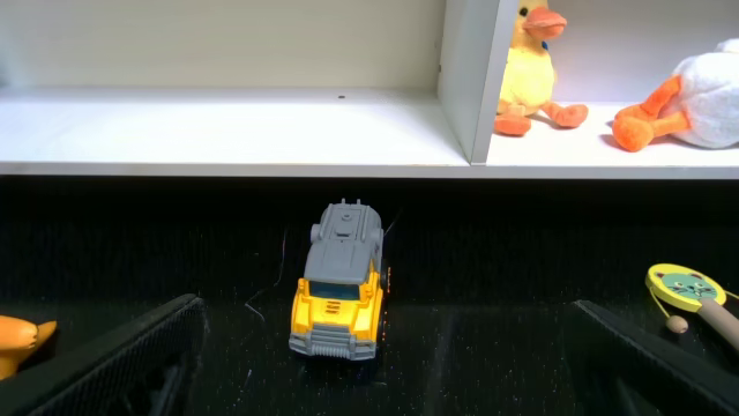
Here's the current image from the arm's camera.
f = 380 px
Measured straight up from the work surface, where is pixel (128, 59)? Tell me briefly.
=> Its height is 12.9 cm.
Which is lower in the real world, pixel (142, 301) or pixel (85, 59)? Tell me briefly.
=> It's pixel (142, 301).
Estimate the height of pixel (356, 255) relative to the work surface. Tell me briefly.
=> Its height is 6.9 cm.
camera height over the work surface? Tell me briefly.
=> The camera is at 23.1 cm.
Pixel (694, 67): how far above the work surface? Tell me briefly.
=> It's 16.2 cm up.
